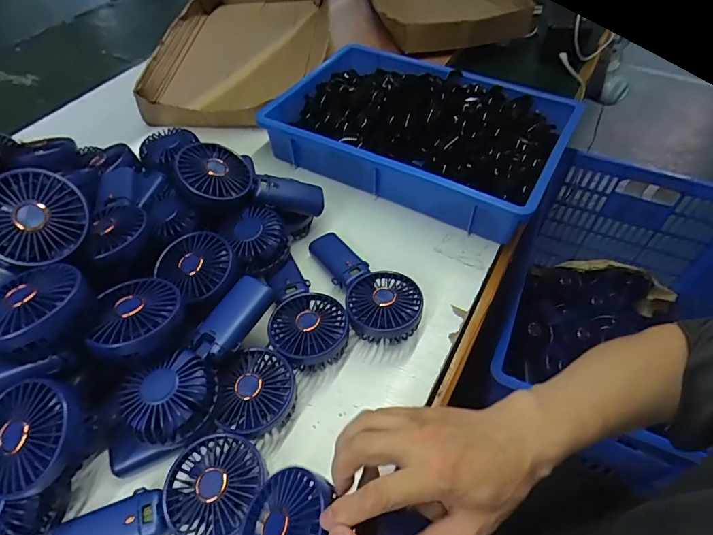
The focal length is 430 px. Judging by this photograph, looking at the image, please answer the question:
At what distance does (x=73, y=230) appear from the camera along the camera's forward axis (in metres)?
0.401

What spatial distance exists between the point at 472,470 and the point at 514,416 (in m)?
0.062

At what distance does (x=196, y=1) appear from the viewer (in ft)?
3.514

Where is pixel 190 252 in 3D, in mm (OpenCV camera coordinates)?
(-179, -17, 467)

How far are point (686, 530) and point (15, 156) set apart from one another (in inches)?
31.09

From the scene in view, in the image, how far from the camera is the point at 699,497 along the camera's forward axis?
29.3 cm

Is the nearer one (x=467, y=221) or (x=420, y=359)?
(x=420, y=359)

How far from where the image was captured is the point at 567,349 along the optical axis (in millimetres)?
885

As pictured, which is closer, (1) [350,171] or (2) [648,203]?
(1) [350,171]

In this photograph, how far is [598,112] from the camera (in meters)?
1.211

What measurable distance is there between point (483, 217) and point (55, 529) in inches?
21.61

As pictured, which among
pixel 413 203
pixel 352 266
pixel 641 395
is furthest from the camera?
pixel 413 203

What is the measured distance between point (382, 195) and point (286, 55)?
471 mm

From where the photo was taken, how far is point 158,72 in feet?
3.085

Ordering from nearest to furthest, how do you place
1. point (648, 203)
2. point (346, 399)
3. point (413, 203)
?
point (346, 399) < point (413, 203) < point (648, 203)

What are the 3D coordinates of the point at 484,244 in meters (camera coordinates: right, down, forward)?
(0.177, -0.032, 0.599)

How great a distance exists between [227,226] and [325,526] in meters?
0.343

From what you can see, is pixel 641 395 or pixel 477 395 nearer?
pixel 641 395

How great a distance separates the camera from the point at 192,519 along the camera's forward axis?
1.236 ft

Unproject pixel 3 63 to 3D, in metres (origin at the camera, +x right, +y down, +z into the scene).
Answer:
(-0.907, -0.523, 1.107)

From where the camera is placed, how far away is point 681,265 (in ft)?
3.787

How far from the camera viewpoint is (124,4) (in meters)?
1.271

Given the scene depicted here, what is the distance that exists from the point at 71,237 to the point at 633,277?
1.286 meters
